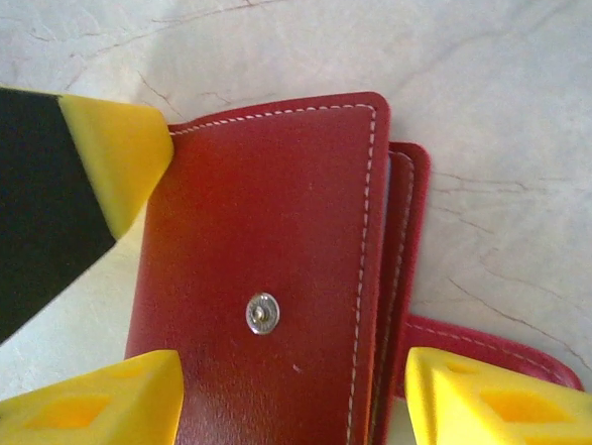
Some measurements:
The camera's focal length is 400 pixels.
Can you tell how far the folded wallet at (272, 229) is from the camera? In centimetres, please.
about 9.7cm
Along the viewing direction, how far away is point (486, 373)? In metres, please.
about 0.075m
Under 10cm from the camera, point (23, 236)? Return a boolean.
true
